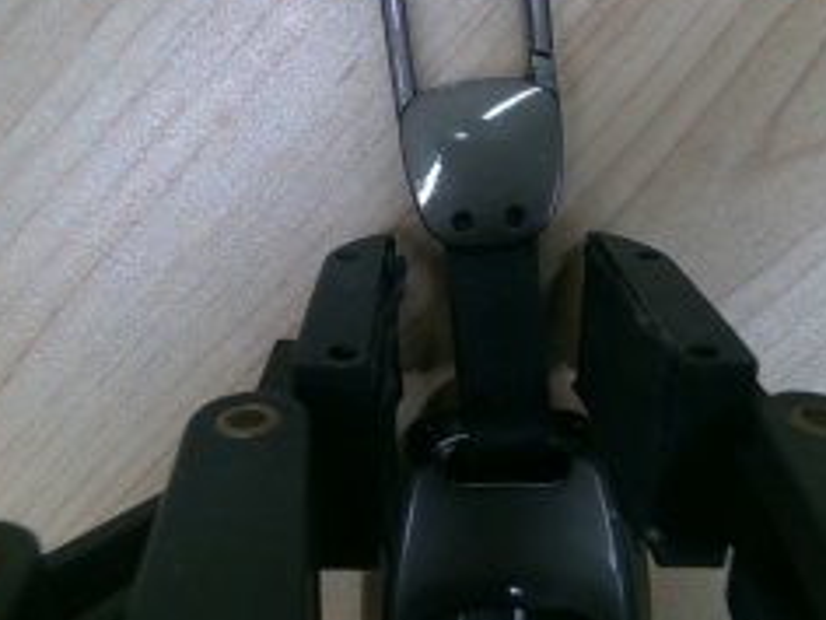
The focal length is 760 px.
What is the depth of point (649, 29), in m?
0.102
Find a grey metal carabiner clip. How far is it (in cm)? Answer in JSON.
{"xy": [477, 124], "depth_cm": 8.3}
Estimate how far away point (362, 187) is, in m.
0.108
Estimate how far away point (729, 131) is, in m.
0.104
